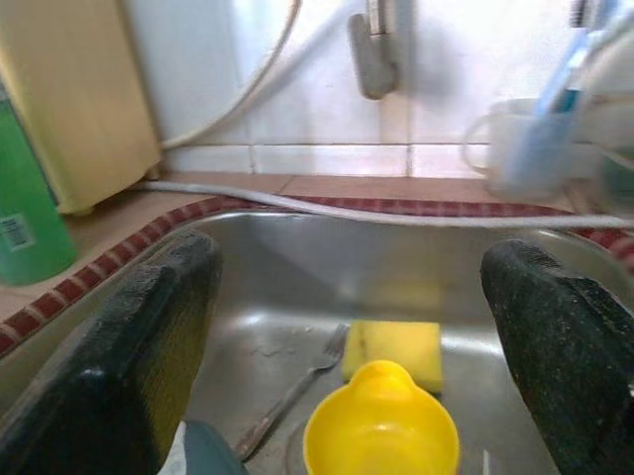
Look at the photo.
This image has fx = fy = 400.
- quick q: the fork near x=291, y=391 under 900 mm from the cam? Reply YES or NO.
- YES
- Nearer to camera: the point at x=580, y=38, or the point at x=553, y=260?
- The point at x=553, y=260
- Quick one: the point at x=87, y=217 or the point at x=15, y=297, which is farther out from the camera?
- The point at x=87, y=217
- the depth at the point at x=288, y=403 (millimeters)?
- ~386 mm
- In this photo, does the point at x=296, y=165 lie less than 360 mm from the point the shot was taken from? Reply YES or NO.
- NO
